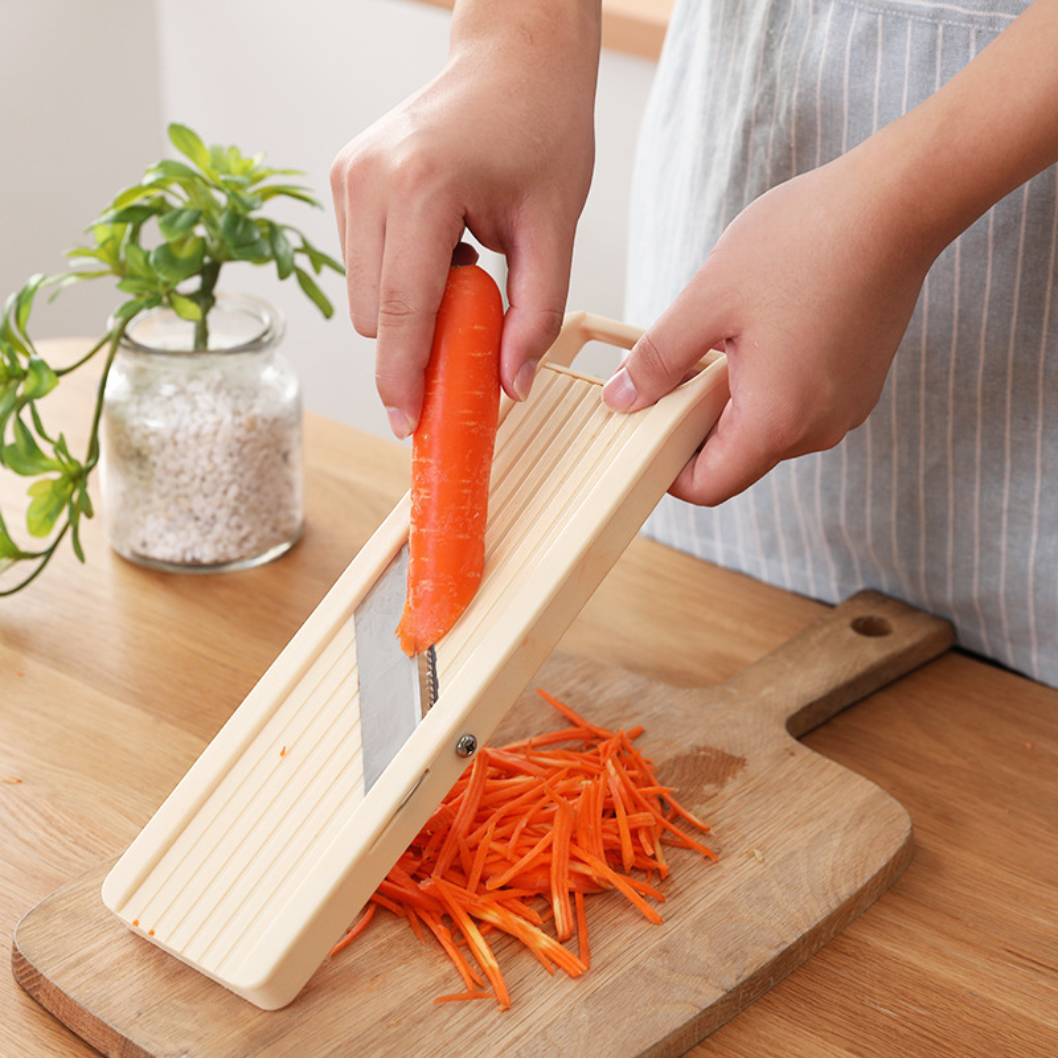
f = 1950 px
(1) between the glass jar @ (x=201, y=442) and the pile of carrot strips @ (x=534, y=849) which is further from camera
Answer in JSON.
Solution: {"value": "glass jar"}
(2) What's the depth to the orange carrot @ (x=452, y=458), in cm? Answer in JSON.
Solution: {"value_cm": 64.2}
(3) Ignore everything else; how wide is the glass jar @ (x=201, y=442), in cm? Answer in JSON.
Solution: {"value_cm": 8.2}
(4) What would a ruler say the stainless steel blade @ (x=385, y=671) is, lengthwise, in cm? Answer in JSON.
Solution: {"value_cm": 7.9}
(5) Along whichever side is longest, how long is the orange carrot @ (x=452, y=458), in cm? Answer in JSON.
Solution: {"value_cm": 12.6}
